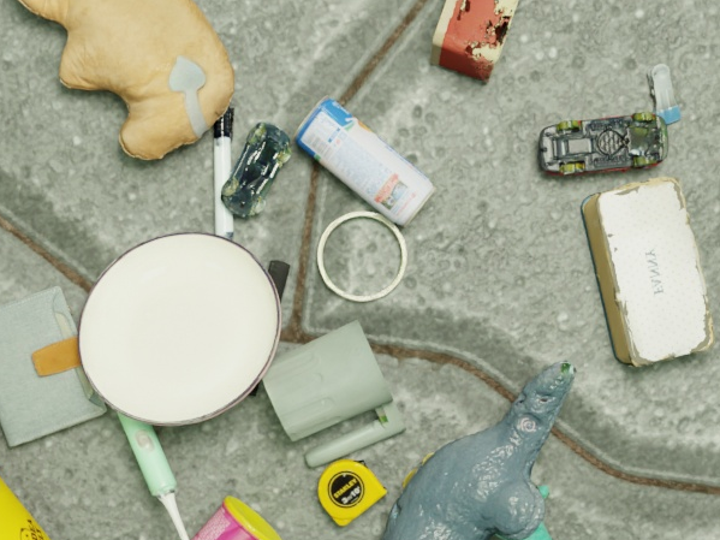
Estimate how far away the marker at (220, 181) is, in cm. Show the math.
Edges: (223, 113), (222, 237)
Physical size across the line of sight: about 11.8 cm
Size in the image = sqrt((223 - 222)^2 + (237 - 113)^2) = 124 px
Focal length: about 1100 px
Distance = focal length * physical size / size in the image = 1100 * 11.8 / 124 = 104.7 cm
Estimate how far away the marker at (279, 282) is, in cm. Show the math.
Edges: (277, 259), (259, 390)
Physical size across the line of sight: about 12.6 cm
Size in the image = sqrt((277 - 259)^2 + (390 - 259)^2) = 132 px
Distance = focal length * physical size / size in the image = 1100 * 12.6 / 132 = 105.0 cm
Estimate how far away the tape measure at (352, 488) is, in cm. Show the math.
Edges: (323, 509), (372, 471)
Physical size across the line of sight: about 5.9 cm
Size in the image = sqrt((372 - 323)^2 + (509 - 471)^2) = 62 px
Distance = focal length * physical size / size in the image = 1100 * 5.9 / 62 = 104.7 cm
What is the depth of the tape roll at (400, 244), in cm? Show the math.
Edges: (315, 256), (408, 256)
Physical size across the line of sight: about 8.9 cm
Size in the image = 408 - 315 = 93 px
Distance = focal length * physical size / size in the image = 1100 * 8.9 / 93 = 105.3 cm
